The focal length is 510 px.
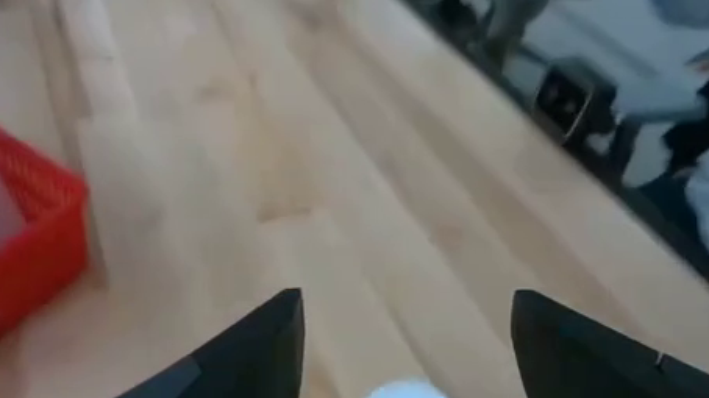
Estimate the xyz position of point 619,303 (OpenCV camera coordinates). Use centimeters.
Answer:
(15.3, 6.1, 28.7)

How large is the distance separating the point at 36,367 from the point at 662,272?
34.9 cm

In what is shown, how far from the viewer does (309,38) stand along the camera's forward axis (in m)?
0.464

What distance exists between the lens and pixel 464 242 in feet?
1.019

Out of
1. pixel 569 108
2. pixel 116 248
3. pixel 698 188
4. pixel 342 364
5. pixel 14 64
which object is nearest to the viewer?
pixel 342 364

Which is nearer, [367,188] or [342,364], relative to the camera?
[342,364]

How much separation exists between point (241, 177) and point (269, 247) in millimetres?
63

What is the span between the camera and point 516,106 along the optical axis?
0.411 m

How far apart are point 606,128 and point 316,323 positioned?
0.246 m

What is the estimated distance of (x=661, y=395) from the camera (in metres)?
0.061

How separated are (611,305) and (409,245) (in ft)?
0.397

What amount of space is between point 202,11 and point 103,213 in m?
0.255

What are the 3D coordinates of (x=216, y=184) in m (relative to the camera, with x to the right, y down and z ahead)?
(-0.089, -0.009, 0.330)

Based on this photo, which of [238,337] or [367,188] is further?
[367,188]

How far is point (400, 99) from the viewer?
409mm

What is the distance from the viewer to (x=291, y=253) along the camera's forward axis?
0.296 m

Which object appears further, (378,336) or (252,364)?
(378,336)

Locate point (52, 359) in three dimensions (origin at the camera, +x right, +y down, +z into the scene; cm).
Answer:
(-14.6, 7.8, 24.1)

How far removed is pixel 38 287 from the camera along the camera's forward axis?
24.6 centimetres

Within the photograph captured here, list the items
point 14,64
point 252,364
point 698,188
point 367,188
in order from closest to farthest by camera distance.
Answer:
1. point 252,364
2. point 367,188
3. point 14,64
4. point 698,188

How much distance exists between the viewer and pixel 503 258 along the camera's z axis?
304 millimetres

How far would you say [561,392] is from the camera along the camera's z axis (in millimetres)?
82

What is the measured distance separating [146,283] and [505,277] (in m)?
0.203
